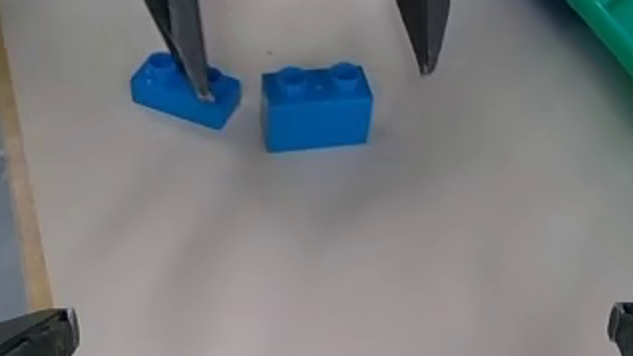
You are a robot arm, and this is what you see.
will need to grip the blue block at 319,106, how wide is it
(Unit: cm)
2.3 cm
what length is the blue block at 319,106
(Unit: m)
0.032 m
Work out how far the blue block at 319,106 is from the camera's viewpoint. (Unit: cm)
23.6 cm
